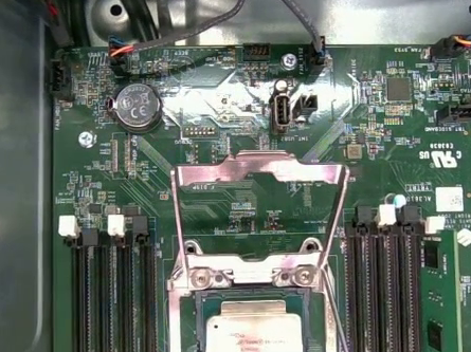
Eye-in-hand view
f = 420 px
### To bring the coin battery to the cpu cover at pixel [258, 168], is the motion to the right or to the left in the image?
Right

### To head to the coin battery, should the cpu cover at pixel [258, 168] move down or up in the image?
Up

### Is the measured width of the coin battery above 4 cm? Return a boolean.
False

